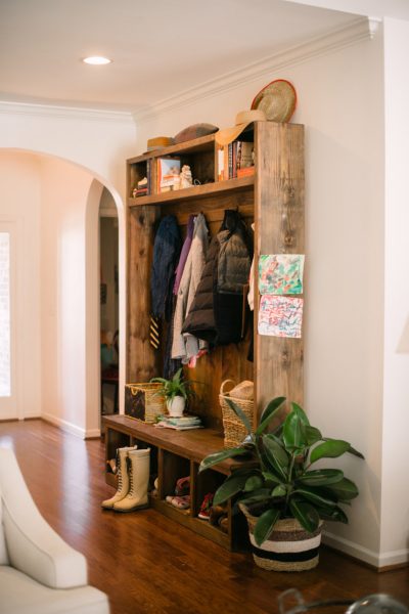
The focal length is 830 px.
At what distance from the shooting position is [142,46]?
4.51 meters

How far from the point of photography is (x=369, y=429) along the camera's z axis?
13.5 feet

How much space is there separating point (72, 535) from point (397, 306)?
2193 millimetres

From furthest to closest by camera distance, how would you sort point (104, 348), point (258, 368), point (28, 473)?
point (104, 348), point (28, 473), point (258, 368)

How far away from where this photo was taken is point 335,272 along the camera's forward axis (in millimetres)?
4297

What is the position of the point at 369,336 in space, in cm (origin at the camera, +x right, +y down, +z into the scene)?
(81, 14, 410)

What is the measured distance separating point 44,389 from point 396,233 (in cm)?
538

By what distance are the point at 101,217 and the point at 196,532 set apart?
4.40 m

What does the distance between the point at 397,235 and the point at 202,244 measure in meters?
1.60

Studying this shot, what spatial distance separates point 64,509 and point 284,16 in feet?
10.4

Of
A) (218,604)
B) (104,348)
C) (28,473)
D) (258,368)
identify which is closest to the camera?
(218,604)

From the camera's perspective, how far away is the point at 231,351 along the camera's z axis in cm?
522

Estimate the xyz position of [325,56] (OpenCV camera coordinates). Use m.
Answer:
(0.63, -1.31, 4.36)

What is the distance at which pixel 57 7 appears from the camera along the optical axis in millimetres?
3891

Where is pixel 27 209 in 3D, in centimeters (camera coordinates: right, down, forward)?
(-181, -100, 852)

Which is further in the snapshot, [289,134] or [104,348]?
[104,348]

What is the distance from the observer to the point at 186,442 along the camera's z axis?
4938mm

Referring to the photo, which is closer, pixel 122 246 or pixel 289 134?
pixel 289 134

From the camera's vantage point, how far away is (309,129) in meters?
4.47

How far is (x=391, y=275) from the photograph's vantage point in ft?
13.2

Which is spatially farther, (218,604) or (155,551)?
(155,551)

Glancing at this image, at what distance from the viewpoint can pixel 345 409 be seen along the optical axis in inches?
168

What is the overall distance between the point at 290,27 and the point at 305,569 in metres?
2.66
